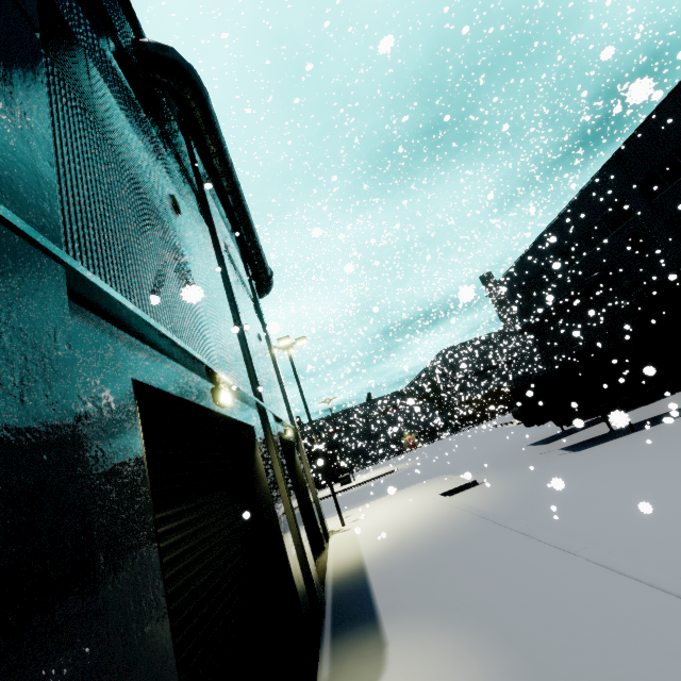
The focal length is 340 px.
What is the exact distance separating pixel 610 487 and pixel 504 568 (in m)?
5.30

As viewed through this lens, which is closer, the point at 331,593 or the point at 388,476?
the point at 331,593

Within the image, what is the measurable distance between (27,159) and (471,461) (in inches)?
1031

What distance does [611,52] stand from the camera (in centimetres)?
329

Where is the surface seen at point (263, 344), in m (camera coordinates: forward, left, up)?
(16.09, 3.65, -0.18)

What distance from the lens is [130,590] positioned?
2258 mm

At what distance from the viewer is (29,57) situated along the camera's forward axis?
2.78m

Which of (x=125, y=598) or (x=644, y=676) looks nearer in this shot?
(x=125, y=598)

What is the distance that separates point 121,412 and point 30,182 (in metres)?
1.76

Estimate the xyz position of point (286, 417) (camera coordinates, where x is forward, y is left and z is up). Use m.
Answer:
(15.76, 2.49, -3.57)

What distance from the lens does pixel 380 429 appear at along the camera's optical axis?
61469 mm

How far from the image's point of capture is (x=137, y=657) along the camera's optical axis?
213cm

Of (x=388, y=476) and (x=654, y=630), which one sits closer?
(x=654, y=630)

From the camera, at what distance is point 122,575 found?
2.23 m

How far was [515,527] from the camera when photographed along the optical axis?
854 cm

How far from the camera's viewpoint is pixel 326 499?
33.9 m

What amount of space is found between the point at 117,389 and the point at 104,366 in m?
0.22

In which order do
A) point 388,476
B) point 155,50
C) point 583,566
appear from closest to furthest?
1. point 583,566
2. point 155,50
3. point 388,476

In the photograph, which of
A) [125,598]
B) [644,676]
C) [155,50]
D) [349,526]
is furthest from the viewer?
[349,526]

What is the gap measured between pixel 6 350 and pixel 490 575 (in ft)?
27.0

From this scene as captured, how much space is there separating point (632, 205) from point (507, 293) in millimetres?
15783

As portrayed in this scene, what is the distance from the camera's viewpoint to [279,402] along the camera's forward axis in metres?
14.7

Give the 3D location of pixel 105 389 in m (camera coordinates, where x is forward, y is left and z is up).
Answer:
(2.71, 1.87, -0.39)
